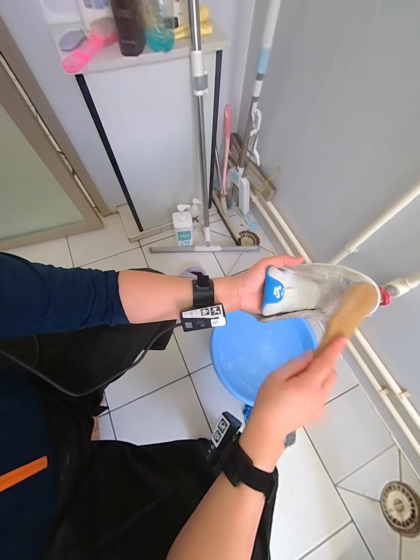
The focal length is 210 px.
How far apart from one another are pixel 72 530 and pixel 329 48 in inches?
47.82

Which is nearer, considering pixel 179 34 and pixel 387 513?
pixel 179 34

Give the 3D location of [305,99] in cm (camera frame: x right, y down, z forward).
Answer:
(32.7, -61.4, 76.0)

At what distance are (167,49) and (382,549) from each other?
1.48 m

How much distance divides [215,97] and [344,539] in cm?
133.8

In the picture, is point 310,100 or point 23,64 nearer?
point 23,64

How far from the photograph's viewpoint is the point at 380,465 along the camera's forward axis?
2.326 feet

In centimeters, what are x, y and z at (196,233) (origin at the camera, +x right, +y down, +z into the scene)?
(-6.9, -22.6, 108.7)

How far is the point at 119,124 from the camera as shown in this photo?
671mm

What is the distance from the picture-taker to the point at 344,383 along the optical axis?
31.81 inches

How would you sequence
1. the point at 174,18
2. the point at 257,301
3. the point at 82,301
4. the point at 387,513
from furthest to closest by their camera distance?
1. the point at 387,513
2. the point at 174,18
3. the point at 257,301
4. the point at 82,301

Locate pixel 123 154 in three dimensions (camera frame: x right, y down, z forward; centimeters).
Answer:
(-30.9, -44.4, 78.6)

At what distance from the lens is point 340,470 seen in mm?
706

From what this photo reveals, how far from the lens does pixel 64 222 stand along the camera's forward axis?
38.82 inches

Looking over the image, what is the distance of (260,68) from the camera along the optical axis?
582 millimetres

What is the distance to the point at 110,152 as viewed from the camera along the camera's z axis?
31.07 inches

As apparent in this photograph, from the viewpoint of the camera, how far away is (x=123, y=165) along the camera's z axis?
2.721ft

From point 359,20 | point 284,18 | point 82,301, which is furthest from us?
point 359,20

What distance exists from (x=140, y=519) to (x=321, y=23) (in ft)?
3.68

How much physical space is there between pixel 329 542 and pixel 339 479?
0.532 ft

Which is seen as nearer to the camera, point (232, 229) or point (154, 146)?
point (154, 146)

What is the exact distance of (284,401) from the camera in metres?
0.28

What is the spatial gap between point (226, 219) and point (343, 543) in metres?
1.19
